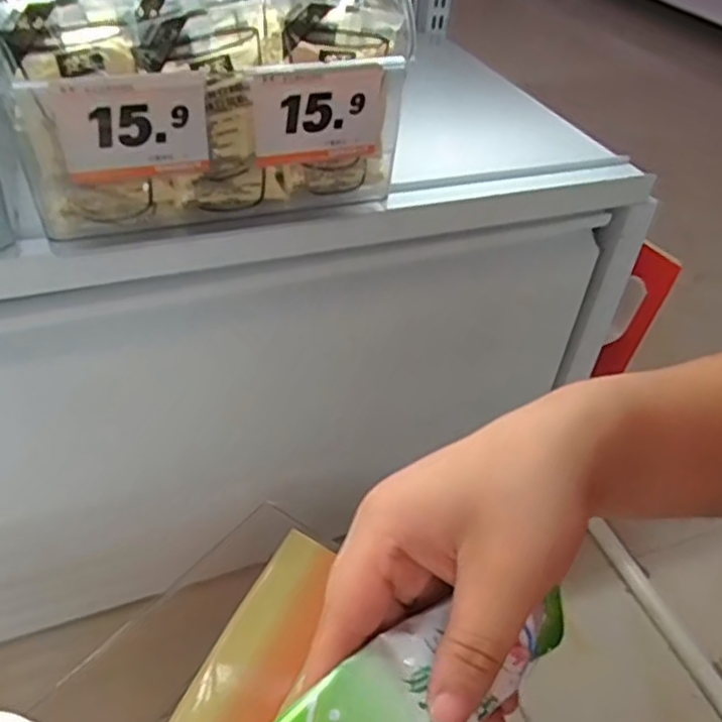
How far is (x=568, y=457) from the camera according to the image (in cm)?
22.7

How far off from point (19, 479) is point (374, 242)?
13.14 inches

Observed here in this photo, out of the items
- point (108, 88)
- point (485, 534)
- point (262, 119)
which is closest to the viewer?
point (485, 534)

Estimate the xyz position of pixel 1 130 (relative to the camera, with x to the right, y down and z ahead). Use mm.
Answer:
(-202, -130, 384)

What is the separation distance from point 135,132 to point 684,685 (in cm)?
65.3

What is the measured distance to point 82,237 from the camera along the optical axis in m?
0.424

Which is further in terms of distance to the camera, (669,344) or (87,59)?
(669,344)

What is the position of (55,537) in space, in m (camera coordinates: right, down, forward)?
(-0.259, 0.150, 0.580)

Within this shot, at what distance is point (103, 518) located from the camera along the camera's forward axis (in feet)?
1.905

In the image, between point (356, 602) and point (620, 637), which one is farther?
point (620, 637)

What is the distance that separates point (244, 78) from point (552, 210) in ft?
0.878

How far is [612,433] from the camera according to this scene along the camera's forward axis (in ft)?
0.785

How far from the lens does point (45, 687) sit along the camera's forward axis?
633 millimetres

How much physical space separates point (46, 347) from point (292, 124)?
0.229 meters

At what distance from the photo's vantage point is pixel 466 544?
0.213 m

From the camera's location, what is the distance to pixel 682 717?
0.611 meters

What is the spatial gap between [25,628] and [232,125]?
1.633ft

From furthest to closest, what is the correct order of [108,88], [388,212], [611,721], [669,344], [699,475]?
1. [669,344]
2. [611,721]
3. [388,212]
4. [108,88]
5. [699,475]

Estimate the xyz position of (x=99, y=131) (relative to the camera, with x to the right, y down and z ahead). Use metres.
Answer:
(-0.146, -0.128, 0.381)

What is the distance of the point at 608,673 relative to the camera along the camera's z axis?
63.3 centimetres

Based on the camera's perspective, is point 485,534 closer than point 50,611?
Yes

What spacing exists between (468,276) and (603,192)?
0.416 ft

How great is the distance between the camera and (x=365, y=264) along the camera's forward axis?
0.513 meters
